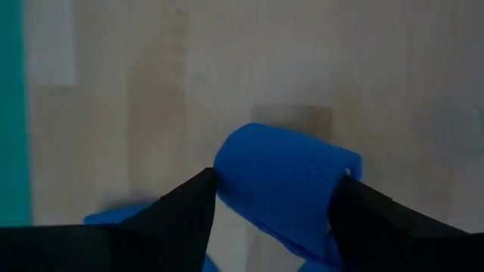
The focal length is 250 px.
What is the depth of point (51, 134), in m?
0.182
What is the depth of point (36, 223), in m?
0.196
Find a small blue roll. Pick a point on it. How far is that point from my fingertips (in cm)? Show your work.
Where the fingertips would meet: at (267, 178), depth ≈ 10.9 cm
Small blue roll: at (281, 169), depth ≈ 9.2 cm
Ahead = object depth − fingertip depth = 9.2 − 10.9 = -1.7 cm
Right of the fingertips ≈ 0.4 cm
Down from the fingertips ≈ -0.6 cm
Straight-line distance = √(ahead² + right² + down²) = √((-1.7)² + 0.4² + (-0.6)²) = 1.8 cm
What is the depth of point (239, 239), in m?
0.148
